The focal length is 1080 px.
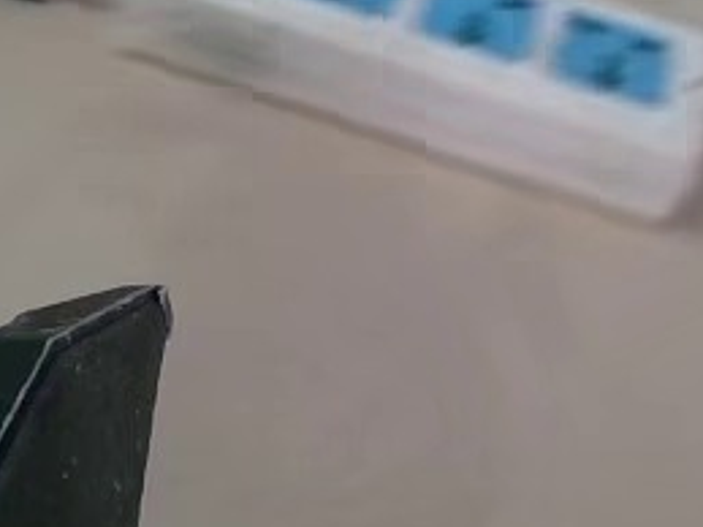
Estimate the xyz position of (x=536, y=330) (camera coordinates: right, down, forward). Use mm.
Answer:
(50, 18, 289)

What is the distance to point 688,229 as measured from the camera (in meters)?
0.321

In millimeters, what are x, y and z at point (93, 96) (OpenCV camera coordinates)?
(-74, -48, 311)

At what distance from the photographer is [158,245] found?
0.285 m

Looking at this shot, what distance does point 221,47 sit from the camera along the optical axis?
32.0 centimetres

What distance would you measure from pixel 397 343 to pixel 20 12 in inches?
6.12

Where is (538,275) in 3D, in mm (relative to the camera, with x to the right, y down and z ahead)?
(53, 3, 301)

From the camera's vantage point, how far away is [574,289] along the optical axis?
0.984 ft

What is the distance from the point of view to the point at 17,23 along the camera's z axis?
323 mm

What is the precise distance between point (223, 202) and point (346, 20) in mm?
65

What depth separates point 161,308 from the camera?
104 millimetres

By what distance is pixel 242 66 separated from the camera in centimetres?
32.2

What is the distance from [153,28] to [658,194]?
159 mm

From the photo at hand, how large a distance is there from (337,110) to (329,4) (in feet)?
0.103

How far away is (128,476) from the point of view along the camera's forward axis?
0.093 m

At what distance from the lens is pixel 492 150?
318mm
